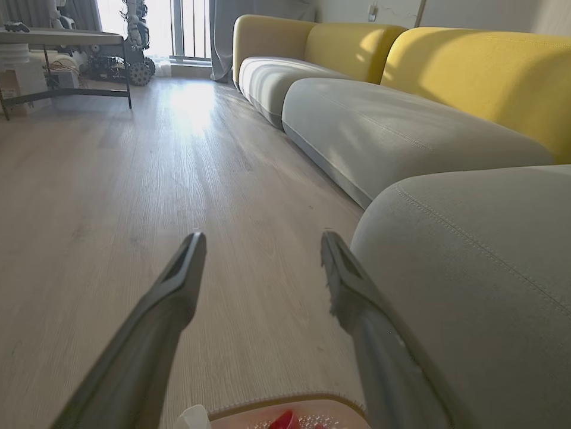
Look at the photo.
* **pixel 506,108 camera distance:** 42.2 in.
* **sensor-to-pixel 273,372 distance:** 22.0 in.
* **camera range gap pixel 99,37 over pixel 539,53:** 24.7 in.
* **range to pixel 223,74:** 121.8 in.
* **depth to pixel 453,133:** 34.0 in.
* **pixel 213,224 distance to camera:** 36.5 in.
